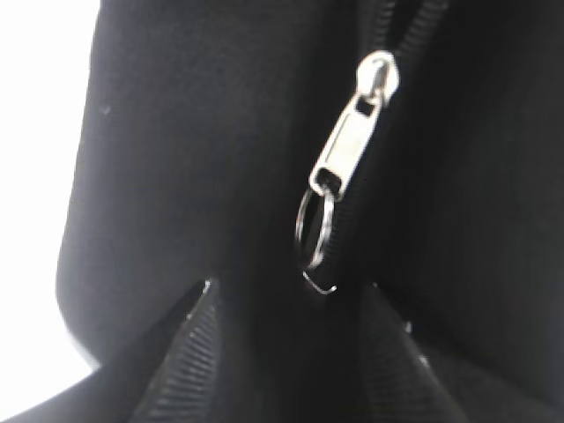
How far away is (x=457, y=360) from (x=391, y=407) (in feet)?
0.069

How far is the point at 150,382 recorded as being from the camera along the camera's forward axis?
0.233 ft

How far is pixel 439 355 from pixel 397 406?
1.6cm

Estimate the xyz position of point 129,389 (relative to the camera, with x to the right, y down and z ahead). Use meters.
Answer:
(-0.024, 0.031, 0.069)

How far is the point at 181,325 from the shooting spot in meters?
0.091

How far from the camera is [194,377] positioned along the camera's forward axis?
0.092 meters

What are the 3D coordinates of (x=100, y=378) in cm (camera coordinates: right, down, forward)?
(-3.0, 3.0, 7.3)

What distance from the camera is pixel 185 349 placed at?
8.5 centimetres

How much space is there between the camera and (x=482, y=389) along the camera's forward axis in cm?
7.0

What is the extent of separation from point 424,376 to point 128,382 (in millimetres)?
49

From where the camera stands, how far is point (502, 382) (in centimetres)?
7.3

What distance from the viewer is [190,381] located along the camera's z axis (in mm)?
90

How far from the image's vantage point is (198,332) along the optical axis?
0.309ft

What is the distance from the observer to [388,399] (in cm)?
9.5

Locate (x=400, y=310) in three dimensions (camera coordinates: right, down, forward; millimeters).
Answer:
(27, 25, 98)
